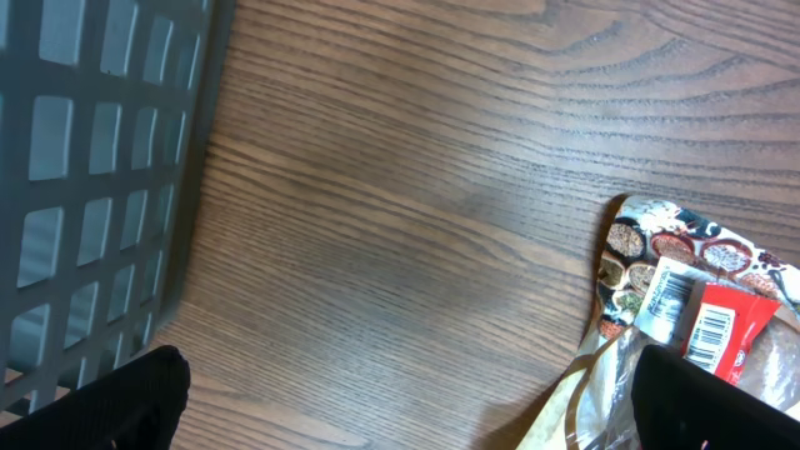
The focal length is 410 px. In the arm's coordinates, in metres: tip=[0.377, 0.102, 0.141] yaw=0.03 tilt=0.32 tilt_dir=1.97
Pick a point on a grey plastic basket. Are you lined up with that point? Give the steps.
Grey plastic basket: pixel (104, 68)
Spot straight below the gripper: (431, 245)
Gap right in the picture: about -0.115 m
Gap up in the picture: about 0.081 m
Picture right, in the arm's axes = (cos(yaw), sin(yaw)) = (cos(0.03), sin(0.03)) = (1.000, 0.030)
Picture up, in the arm's axes = (-sin(yaw), cos(yaw)) = (-0.030, 1.000)
Move = gap right * picture right + gap up * picture up = -0.115 * (1.000, 0.030) + 0.081 * (-0.030, 1.000) = (-0.117, 0.078) m
Target = tip + move = (0.377, 0.102) + (-0.117, 0.078) = (0.260, 0.180) m
Length of the move = sqrt((-0.117)^2 + 0.078^2) = 0.141 m
Lined up (within 0.02 m)? 0.141 >= 0.02, so no
